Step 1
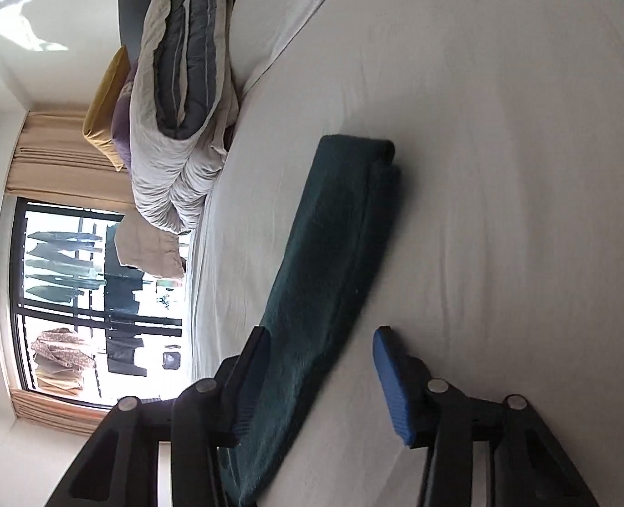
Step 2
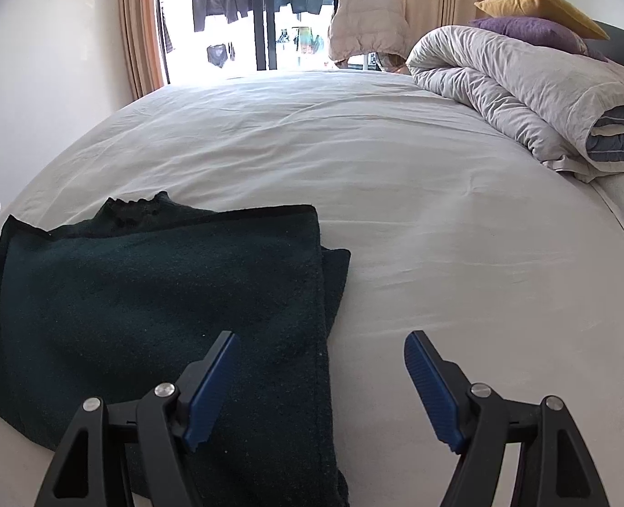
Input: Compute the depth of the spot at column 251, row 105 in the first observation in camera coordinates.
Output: roughly 479 millimeters
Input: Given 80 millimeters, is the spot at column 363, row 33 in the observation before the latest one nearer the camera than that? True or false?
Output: false
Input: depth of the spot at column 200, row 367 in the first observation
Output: roughly 574 millimeters
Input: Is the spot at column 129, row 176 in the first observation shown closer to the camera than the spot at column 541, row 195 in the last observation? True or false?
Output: false
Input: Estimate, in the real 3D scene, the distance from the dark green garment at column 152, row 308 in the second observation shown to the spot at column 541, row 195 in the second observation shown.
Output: roughly 574 millimeters
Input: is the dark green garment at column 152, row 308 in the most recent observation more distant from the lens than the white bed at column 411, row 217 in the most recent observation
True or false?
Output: false
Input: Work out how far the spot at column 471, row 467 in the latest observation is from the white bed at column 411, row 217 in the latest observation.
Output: roughly 282 millimeters
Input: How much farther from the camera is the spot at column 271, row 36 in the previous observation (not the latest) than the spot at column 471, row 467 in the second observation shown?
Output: 397 millimeters
